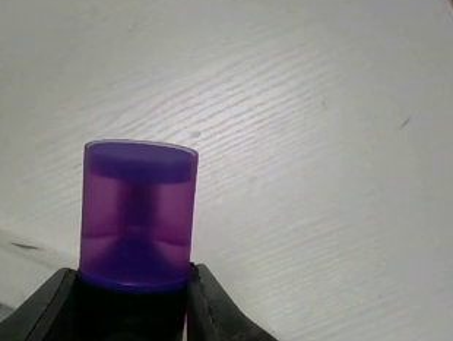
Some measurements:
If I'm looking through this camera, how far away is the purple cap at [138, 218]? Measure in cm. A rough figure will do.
Somewhere near 13 cm.

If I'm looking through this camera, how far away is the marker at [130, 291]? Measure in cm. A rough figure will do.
Somewhere near 13 cm.

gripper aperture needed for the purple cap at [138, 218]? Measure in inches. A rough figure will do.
Around 1 in, I'd say.

